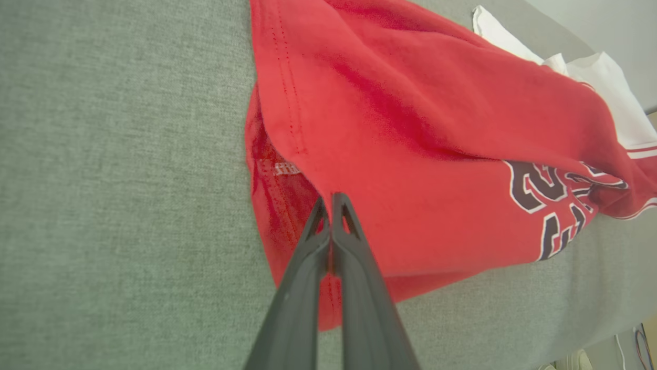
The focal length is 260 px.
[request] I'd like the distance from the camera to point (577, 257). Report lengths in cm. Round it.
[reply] About 23 centimeters.
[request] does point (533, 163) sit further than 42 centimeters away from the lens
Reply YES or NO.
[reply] NO.
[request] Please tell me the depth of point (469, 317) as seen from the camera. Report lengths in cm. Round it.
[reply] About 17 centimeters.
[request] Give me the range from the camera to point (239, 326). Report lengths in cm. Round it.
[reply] About 11 centimeters.
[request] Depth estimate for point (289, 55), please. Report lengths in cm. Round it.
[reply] About 15 centimeters.
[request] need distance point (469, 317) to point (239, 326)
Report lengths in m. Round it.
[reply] About 0.15 meters.
